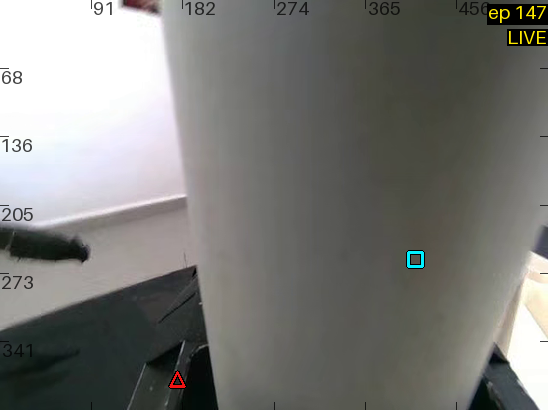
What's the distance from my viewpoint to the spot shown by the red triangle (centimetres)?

Depth: 6.0cm.

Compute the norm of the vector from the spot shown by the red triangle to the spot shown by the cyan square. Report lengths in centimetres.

Straight line: 4.5cm.

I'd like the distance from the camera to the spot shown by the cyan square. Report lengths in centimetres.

The depth is 4.8cm.

